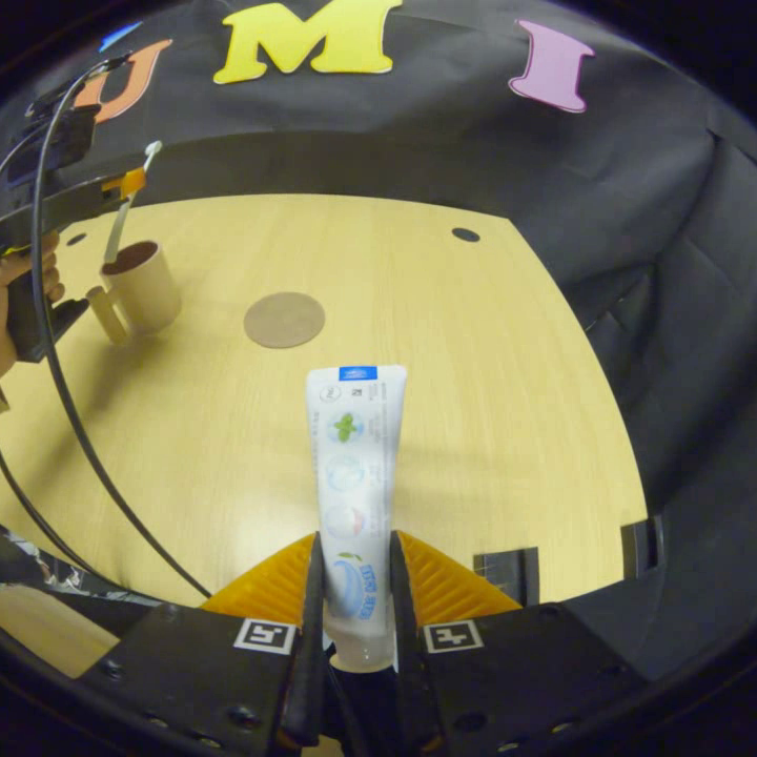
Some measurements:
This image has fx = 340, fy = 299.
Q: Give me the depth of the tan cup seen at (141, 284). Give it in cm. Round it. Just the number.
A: 28
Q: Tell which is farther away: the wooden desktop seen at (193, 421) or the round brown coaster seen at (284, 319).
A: round brown coaster
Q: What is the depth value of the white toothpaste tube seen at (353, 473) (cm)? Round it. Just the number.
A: 12
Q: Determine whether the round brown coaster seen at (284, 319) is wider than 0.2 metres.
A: nope
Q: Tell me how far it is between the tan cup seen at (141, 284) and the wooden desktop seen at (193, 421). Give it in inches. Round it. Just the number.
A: 7
